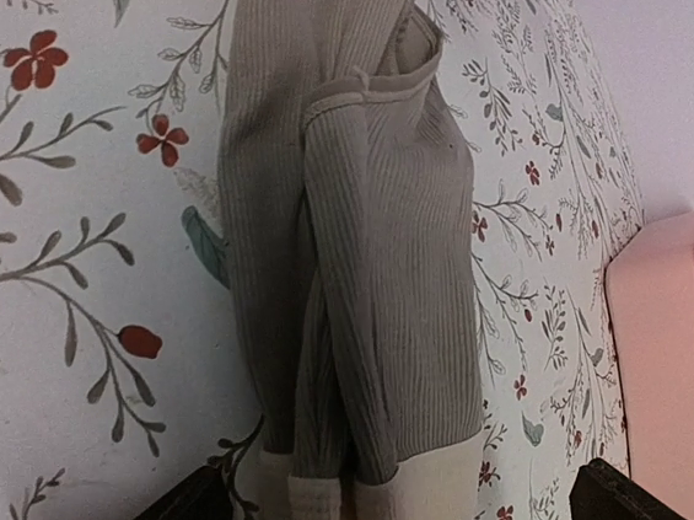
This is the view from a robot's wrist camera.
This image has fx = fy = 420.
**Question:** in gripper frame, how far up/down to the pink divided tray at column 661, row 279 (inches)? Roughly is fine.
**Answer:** Down: 1 in.

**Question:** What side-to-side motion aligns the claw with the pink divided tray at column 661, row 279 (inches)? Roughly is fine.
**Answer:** Right: 8 in.

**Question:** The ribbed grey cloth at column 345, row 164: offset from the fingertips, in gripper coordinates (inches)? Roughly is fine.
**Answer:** Left: 1 in, up: 3 in, forward: 2 in.

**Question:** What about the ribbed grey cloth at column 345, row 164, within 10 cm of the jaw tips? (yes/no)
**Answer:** Yes.

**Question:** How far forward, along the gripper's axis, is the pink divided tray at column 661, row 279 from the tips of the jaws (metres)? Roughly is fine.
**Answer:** 0.17 m.

